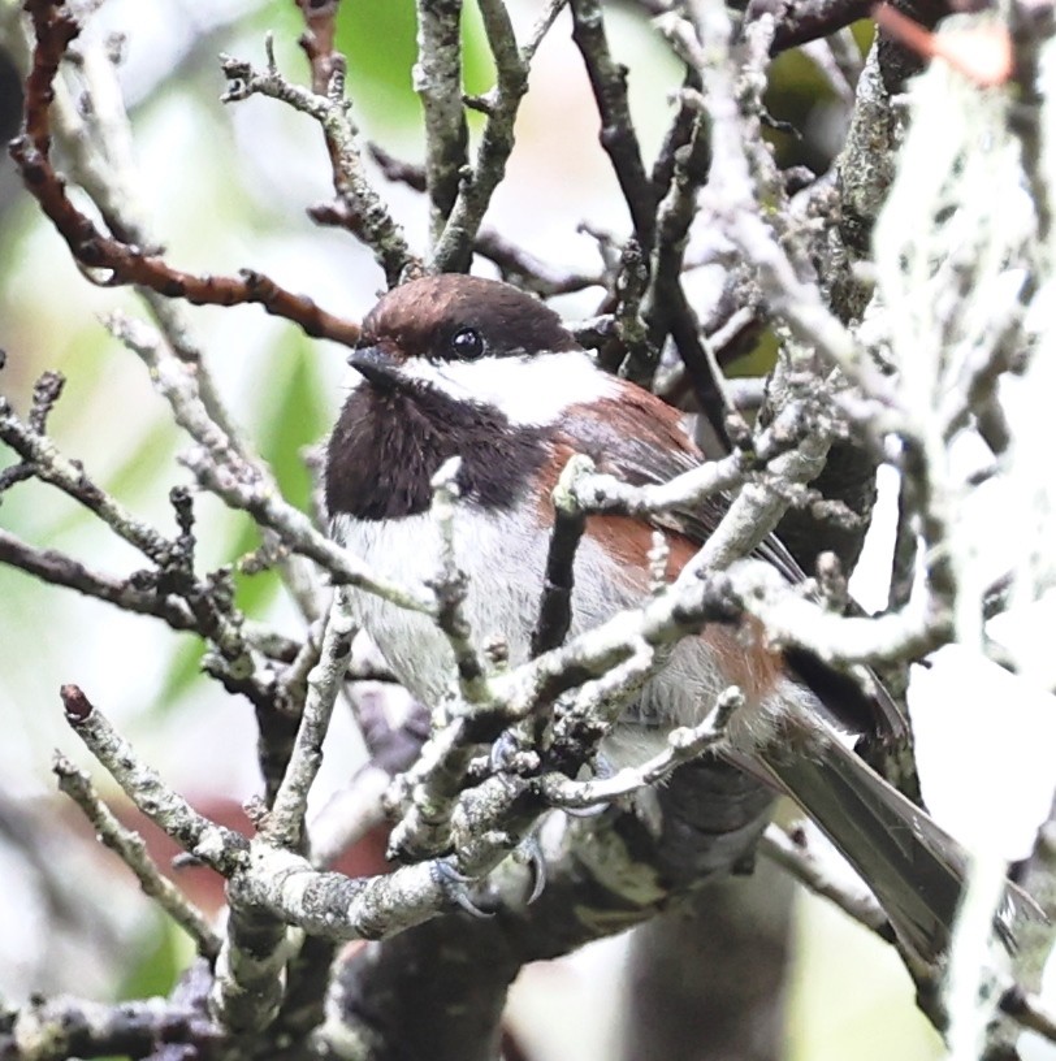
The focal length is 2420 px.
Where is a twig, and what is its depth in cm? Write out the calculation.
Position in the image: (311, 730)
Opposite edges: (282, 847), (345, 592)
Apparent span = sqrt((345 - 282)**2 + (847 - 592)**2) = 263 px
Actual span ~ 2.8 cm
Depth = focal length * actual span / apparent span = 2420 * 2.8 / 263 = 25.8 cm
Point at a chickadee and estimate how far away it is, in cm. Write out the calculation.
Position in the image: (503, 536)
Opposite edges: (363, 338), (956, 905)
Apparent span = sqrt((956 - 363)**2 + (905 - 338)**2) = 820 px
Actual span ~ 9.9 cm
Depth = focal length * actual span / apparent span = 2420 * 9.9 / 820 = 29.2 cm
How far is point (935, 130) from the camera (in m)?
0.196
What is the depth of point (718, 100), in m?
0.197
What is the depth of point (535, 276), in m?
0.329
